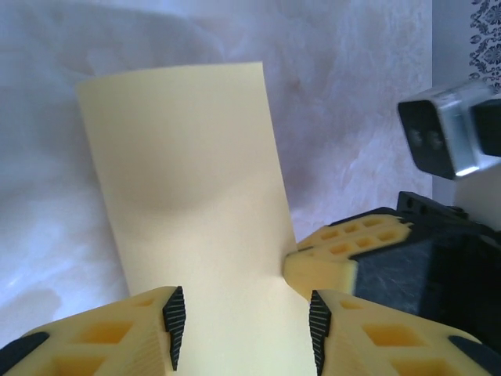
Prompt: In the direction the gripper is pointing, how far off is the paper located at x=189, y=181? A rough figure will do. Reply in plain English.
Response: Counting only the direction the gripper points, the paper located at x=189, y=181 is ahead of the jaw tips by 2 in.

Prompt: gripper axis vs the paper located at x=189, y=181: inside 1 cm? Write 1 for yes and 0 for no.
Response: 0

